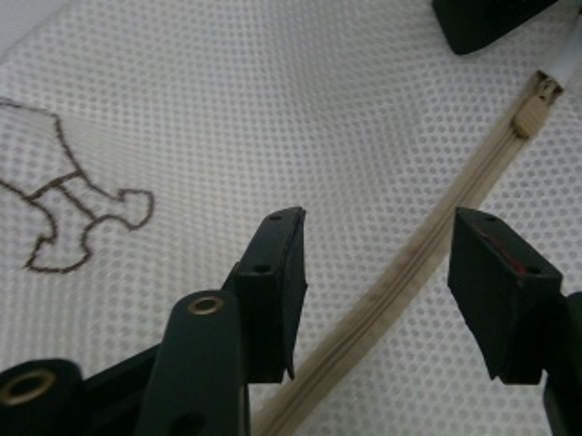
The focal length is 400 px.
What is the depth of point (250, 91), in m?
0.191
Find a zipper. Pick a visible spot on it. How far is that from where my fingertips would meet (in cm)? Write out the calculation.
Where the fingertips would meet: pixel (374, 244), depth ~ 11.4 cm
Zipper: pixel (344, 347), depth ~ 14.0 cm
Forward = object depth - fingertip depth = 14.0 - 11.4 = 2.6 cm
Right of the fingertips ~ -0.8 cm
Down from the fingertips ~ 3.9 cm
Distance = sqrt(forward**2 + right**2 + down**2) = sqrt(2.6**2 + (-0.8)**2 + 3.9**2) = 4.8 cm
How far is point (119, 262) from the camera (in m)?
0.145
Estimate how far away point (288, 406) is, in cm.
13.0
